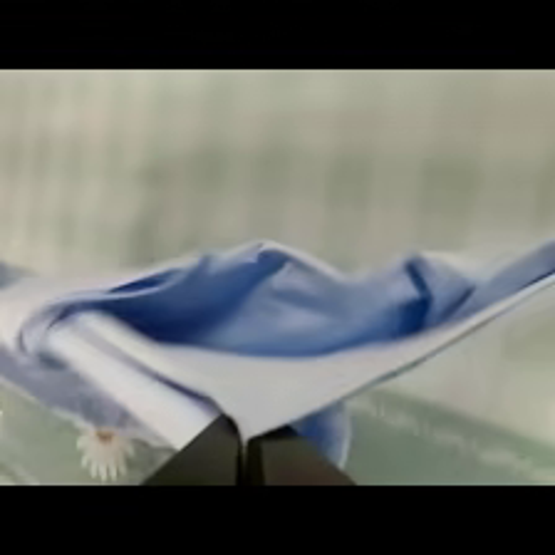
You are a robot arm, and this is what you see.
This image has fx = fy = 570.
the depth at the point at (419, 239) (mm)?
381
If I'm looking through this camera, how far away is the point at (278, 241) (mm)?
457
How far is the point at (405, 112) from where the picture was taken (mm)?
379
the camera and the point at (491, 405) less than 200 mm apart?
nope
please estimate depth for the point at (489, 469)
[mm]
356
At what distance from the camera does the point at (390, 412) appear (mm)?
398
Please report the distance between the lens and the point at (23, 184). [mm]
724
